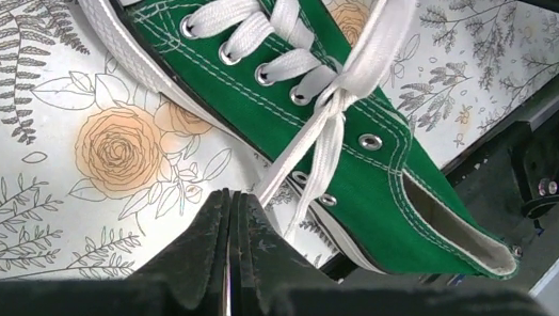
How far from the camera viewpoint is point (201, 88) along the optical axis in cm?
18.5

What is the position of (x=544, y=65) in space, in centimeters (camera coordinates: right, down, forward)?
(20.7, -7.3, 37.3)

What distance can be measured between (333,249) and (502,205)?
0.156 meters

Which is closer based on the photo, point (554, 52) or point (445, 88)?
point (445, 88)

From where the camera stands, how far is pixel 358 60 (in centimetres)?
18.5

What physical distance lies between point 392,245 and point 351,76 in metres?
0.091

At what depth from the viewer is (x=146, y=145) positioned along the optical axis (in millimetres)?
208

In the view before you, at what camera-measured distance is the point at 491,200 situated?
1.125 ft

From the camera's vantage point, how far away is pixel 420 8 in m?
0.297

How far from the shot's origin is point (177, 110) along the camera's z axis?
8.45 inches

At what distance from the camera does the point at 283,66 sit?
18.2 centimetres

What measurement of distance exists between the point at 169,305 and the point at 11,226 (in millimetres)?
176

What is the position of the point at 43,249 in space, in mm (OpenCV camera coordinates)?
(-100, 39, 187)

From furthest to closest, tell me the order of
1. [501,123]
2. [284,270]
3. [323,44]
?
[501,123] → [323,44] → [284,270]

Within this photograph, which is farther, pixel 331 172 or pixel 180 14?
pixel 331 172

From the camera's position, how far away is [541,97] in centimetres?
37.8

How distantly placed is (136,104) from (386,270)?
0.505 ft

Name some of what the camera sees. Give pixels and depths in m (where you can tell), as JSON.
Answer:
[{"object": "white laces", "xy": [257, 18]}, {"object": "small green canvas sneaker", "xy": [390, 169], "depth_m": 0.215}]
